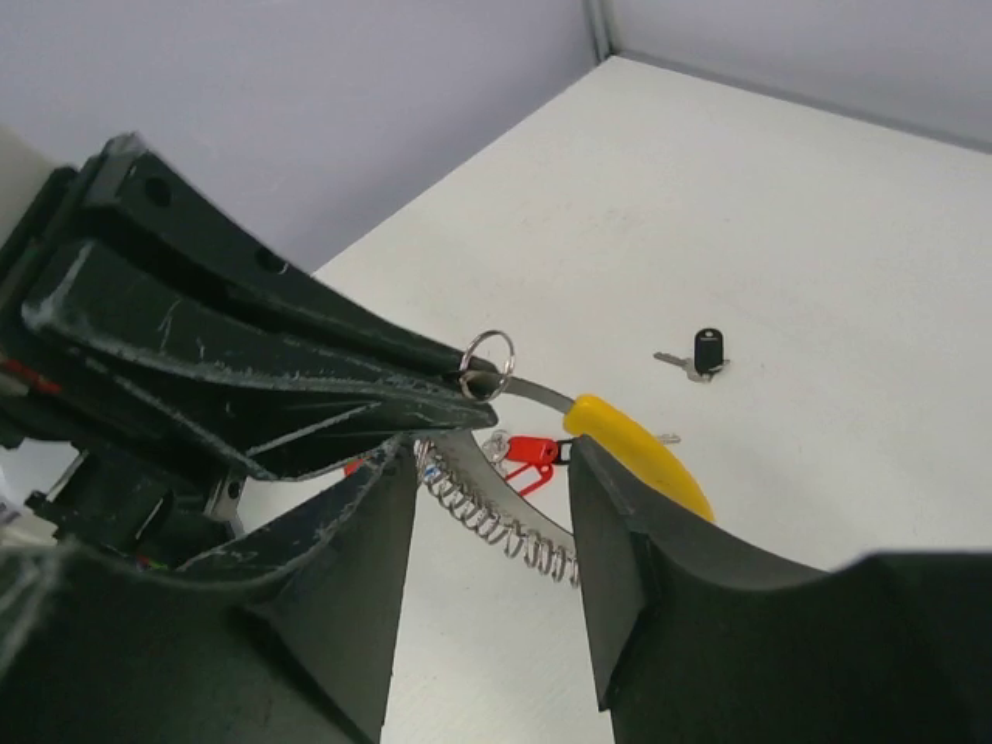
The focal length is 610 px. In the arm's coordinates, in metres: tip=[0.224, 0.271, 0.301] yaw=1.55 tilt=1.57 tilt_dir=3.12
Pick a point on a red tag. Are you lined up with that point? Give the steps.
Red tag: pixel (530, 454)
Where the gripper would land, going straight down: (650, 690)
Gap right in the image: about -0.067 m
Gap up in the image: about 0.174 m
Image right, in the arm's axes = (cos(yaw), sin(yaw)) = (cos(1.55), sin(1.55)) = (0.021, 1.000)
Image up, in the arm's axes = (-sin(yaw), cos(yaw)) = (-1.000, 0.021)
Move = gap right * image right + gap up * image up = -0.067 * (0.021, 1.000) + 0.174 * (-1.000, 0.021) = (-0.175, -0.063) m
New position = tip + move = (0.224, 0.271) + (-0.175, -0.063) = (0.049, 0.208) m
Distance to move = sqrt((-0.175)^2 + (-0.063)^2) = 0.186 m
Lined up (within 0.02 m)? 0.186 >= 0.02, so no
